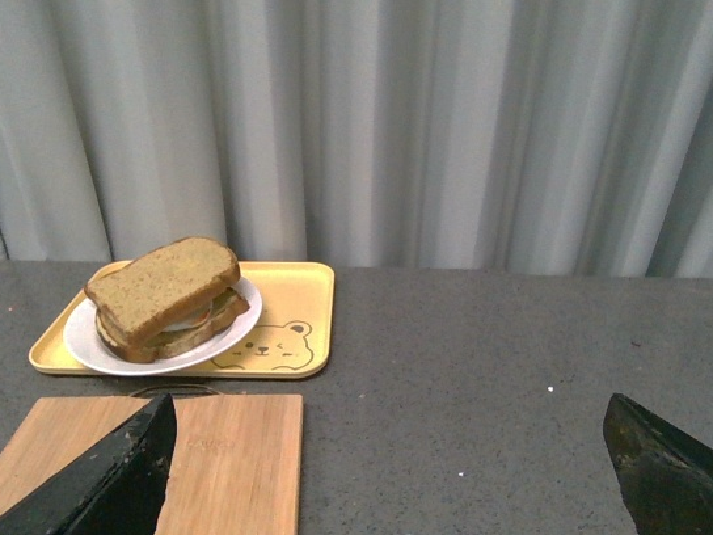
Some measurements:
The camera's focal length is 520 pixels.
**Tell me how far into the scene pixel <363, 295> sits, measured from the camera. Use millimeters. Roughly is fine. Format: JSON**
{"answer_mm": 671}

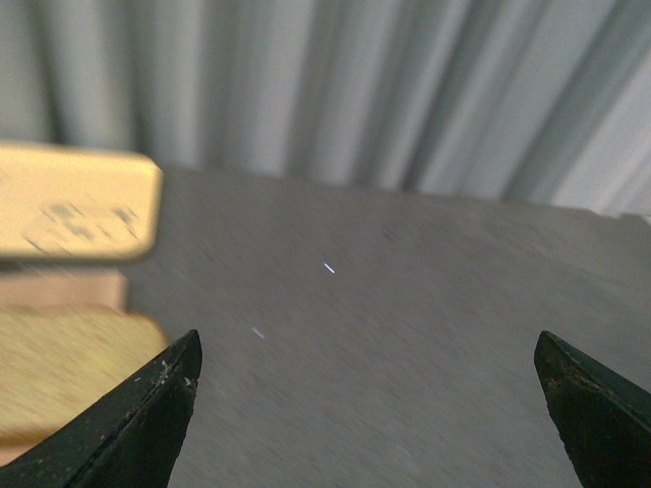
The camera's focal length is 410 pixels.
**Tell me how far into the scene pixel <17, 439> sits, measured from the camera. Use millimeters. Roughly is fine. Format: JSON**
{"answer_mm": 266}

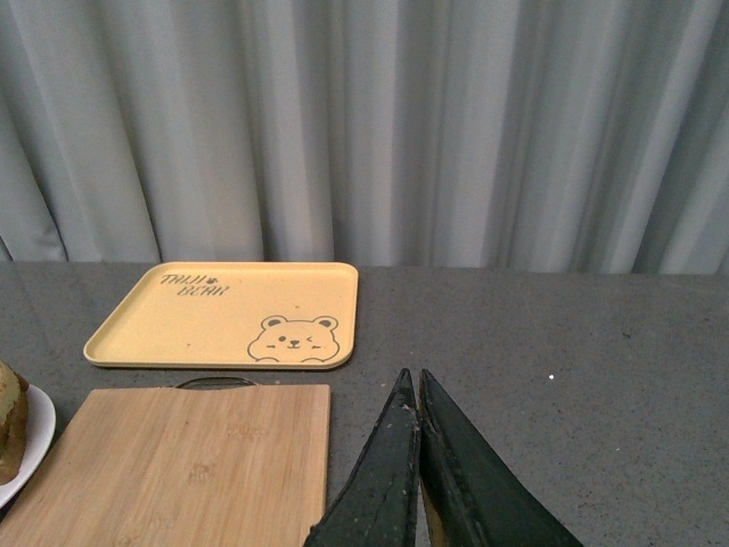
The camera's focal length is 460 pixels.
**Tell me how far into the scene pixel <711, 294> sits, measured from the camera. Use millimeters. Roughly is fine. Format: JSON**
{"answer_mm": 641}

